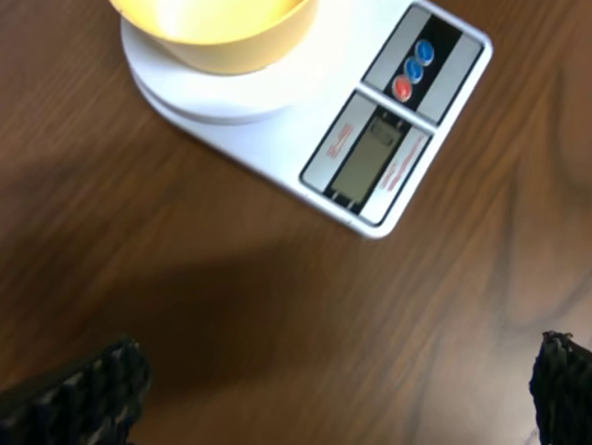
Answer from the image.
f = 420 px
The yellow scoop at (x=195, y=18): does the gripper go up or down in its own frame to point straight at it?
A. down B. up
B. up
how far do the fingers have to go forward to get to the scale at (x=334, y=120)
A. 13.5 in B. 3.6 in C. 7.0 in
C. 7.0 in
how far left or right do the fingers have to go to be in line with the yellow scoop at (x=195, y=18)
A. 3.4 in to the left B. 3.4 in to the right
A. 3.4 in to the left
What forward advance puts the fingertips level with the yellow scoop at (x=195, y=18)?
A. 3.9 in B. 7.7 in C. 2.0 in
B. 7.7 in
